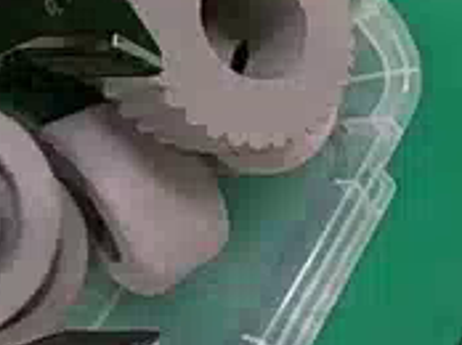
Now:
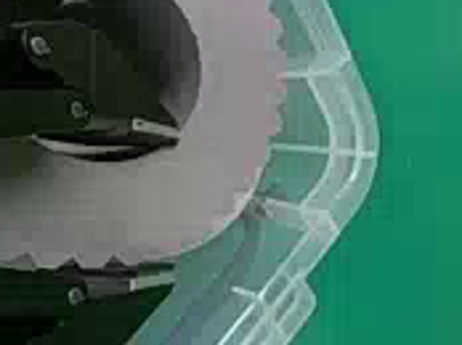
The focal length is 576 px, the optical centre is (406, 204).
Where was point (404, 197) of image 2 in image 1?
[459, 114]
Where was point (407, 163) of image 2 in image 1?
[456, 83]
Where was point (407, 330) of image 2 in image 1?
out of view
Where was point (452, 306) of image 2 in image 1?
out of view
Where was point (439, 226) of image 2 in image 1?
out of view
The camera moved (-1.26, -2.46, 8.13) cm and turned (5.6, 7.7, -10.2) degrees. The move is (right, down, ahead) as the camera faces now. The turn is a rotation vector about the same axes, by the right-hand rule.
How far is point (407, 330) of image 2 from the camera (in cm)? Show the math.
Same point in image 1: out of view, so can't triangulate
Depth ≈ 52.6 cm
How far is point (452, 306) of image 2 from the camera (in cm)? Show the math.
Same point in image 1: out of view, so can't triangulate
Depth ≈ 58.4 cm
